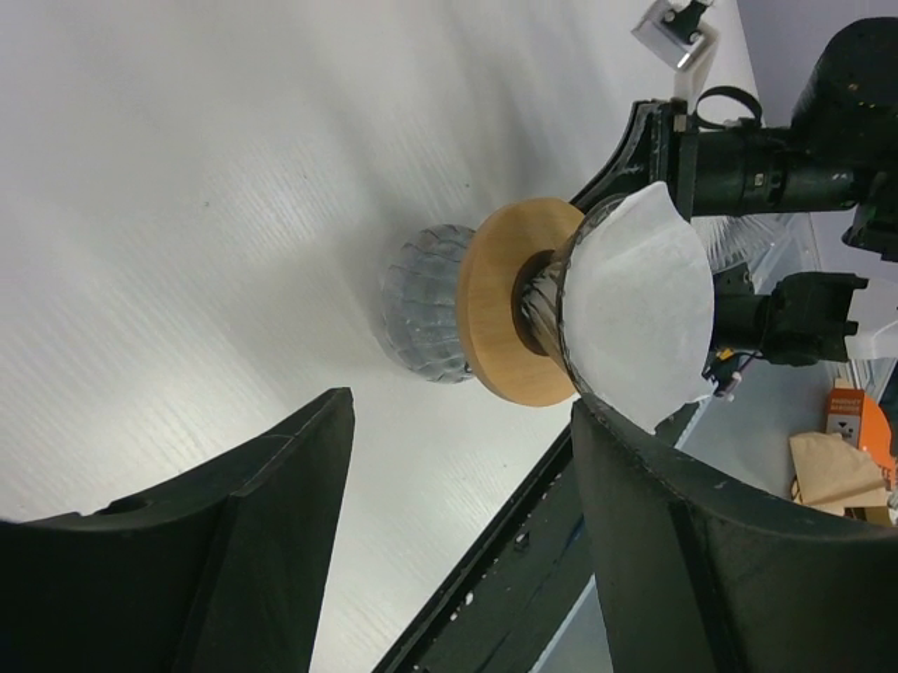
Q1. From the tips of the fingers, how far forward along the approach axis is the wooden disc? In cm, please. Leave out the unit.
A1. 15

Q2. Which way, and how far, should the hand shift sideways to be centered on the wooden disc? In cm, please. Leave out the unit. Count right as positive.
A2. +3

